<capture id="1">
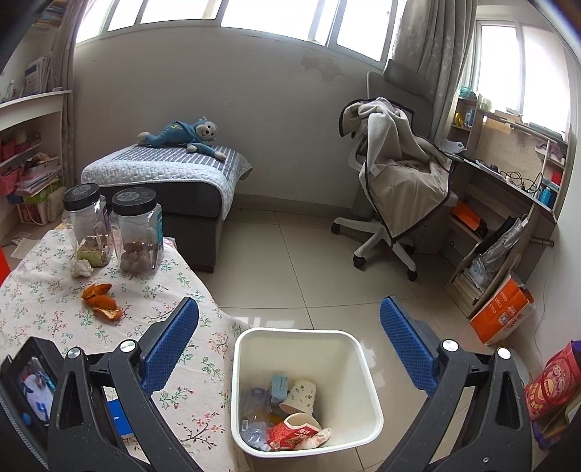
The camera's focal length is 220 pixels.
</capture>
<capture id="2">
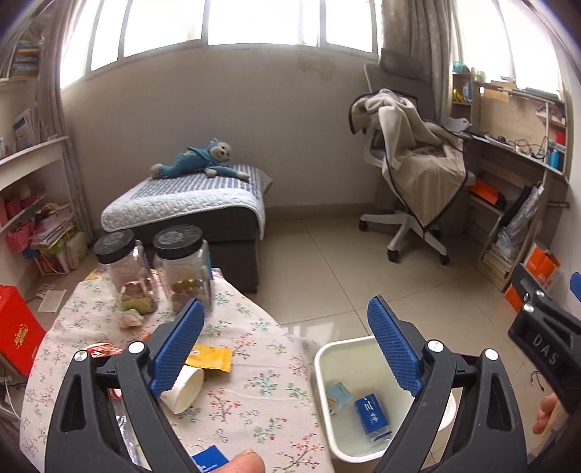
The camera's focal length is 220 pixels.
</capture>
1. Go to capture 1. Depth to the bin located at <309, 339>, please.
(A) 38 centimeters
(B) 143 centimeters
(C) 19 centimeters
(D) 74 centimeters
A
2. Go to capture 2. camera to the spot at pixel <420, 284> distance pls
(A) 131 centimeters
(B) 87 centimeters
B
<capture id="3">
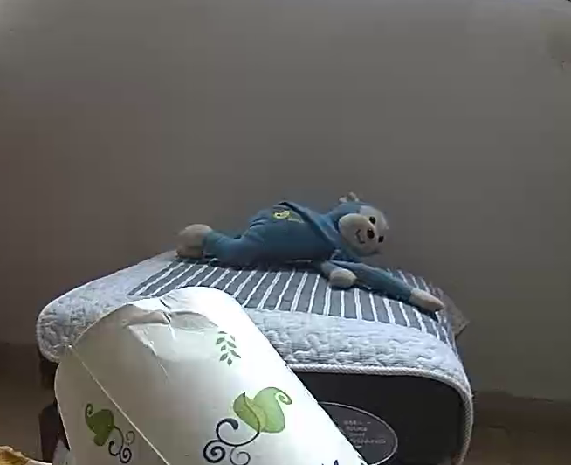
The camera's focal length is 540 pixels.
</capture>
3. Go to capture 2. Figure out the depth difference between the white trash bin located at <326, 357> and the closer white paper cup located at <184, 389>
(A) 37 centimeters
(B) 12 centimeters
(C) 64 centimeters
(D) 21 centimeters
B
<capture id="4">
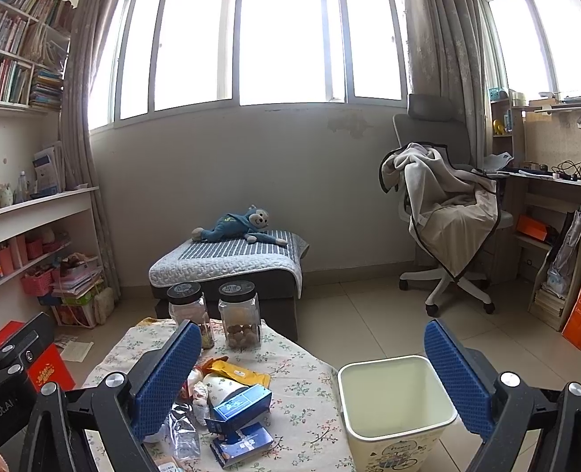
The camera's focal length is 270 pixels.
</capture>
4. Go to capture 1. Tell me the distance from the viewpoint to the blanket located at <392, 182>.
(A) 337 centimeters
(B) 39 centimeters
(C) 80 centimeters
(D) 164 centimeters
C
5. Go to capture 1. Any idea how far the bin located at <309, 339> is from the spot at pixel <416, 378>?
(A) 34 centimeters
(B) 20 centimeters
A
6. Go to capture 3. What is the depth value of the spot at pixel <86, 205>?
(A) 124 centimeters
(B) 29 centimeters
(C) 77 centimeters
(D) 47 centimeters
A
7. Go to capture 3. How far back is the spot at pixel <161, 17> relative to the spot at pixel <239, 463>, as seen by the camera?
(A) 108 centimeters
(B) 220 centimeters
A
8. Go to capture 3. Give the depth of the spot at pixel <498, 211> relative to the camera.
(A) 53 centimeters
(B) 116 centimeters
B
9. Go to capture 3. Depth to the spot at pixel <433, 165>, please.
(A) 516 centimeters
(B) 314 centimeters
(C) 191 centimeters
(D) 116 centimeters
D
